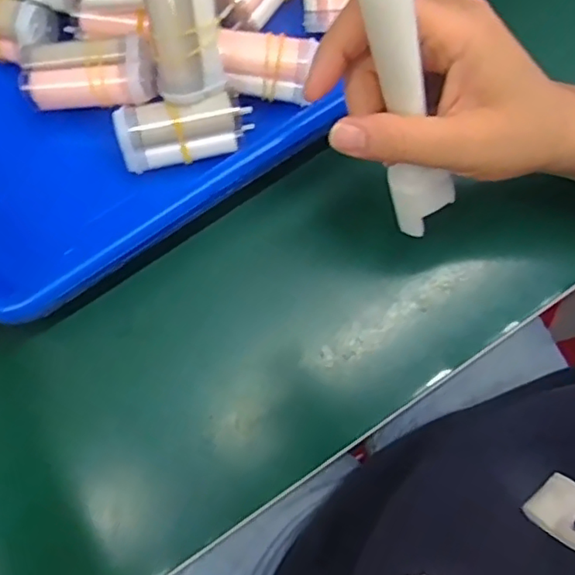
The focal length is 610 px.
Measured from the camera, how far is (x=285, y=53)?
32.6cm

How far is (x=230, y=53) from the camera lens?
325mm

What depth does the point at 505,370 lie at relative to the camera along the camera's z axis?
0.483 meters

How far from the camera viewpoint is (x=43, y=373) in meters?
0.396

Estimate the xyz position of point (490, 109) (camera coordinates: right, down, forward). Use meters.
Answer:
(0.080, -0.070, 0.240)

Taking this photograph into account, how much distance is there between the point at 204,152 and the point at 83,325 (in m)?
0.151

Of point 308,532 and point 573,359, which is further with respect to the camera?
point 573,359

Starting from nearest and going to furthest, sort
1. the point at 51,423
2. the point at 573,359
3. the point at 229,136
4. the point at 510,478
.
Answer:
the point at 510,478 < the point at 229,136 < the point at 51,423 < the point at 573,359

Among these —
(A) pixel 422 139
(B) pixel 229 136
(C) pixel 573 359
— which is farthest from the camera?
(C) pixel 573 359

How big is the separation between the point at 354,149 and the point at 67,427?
0.282 m

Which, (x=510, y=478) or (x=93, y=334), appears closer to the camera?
(x=510, y=478)

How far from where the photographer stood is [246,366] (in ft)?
1.519

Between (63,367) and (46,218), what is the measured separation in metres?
0.108

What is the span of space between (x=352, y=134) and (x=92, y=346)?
0.246m

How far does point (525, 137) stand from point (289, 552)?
0.347 m

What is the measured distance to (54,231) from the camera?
34.4 cm

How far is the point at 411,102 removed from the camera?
0.244 m

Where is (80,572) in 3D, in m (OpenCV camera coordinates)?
(-0.136, 0.187, 0.398)

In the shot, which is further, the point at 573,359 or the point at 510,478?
the point at 573,359

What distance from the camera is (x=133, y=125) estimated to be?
1.029 ft

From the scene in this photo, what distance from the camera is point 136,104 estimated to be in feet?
1.056

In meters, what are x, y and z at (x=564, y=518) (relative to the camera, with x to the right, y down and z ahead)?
(0.115, 0.096, 0.253)

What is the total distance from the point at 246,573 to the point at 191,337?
0.183m
